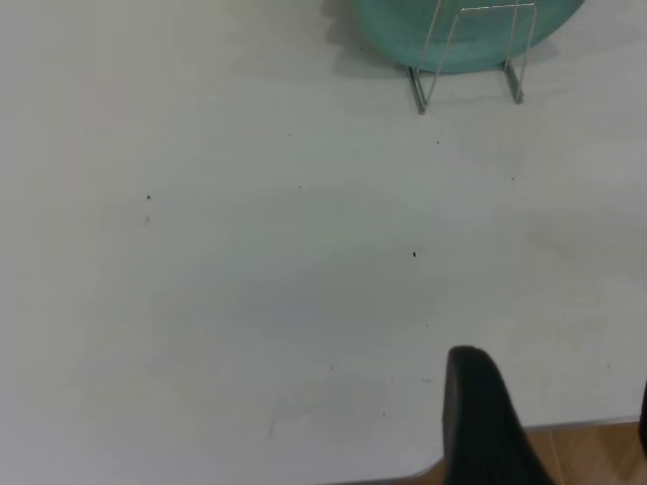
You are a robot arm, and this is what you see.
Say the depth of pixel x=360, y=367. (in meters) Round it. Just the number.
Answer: 0.41
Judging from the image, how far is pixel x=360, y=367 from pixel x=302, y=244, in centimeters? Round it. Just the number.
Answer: 11
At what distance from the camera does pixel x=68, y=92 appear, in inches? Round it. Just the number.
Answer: 22
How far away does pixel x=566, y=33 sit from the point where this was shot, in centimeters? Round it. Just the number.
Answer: 56
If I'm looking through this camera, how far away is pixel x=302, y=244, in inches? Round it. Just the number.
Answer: 18
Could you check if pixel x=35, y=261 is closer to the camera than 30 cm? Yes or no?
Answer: no
